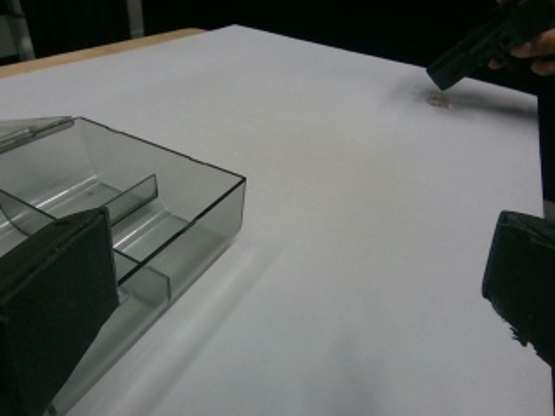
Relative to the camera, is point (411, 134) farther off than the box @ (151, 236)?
Yep.
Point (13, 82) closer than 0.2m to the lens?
Nope.
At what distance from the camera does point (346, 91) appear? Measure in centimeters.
I'd estimate 45.2cm.
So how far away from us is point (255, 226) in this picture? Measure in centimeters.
Roughly 23.1cm.
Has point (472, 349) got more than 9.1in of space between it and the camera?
Nope.
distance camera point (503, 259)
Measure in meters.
Roughly 0.080m from the viewpoint.
